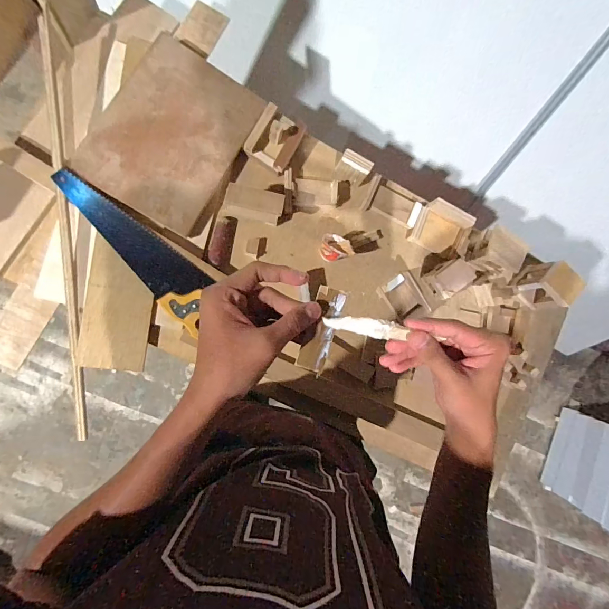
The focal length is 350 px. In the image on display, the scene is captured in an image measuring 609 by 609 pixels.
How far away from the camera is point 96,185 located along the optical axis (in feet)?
2.01

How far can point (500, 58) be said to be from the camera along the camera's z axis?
0.99 m

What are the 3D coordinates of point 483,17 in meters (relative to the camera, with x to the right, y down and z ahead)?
(0.493, -0.790, 0.954)

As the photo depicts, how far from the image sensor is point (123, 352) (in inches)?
25.05

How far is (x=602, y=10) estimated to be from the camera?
82.8 cm

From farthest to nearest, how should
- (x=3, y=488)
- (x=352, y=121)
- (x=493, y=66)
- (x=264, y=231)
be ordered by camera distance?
(x=3, y=488), (x=352, y=121), (x=493, y=66), (x=264, y=231)

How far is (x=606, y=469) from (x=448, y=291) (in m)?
1.26

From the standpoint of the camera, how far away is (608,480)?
1.32 meters

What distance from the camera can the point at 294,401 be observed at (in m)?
0.69

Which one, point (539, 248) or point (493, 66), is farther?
point (539, 248)

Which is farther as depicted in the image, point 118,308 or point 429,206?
point 429,206

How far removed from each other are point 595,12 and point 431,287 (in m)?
0.80

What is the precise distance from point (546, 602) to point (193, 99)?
2382 mm

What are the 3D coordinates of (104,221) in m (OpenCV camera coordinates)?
(-0.354, -0.146, 0.613)

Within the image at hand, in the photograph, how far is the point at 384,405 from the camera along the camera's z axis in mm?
718

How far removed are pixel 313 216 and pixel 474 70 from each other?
30.38 inches

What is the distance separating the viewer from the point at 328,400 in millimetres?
710

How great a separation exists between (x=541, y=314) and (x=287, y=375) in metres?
0.59

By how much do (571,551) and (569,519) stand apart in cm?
13.0

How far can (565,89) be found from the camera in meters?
0.95

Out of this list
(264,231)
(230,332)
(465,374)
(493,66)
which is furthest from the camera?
(493,66)

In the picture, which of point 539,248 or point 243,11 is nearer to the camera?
point 243,11

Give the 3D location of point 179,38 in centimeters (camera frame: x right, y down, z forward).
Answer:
(-25.0, -53.0, 69.2)
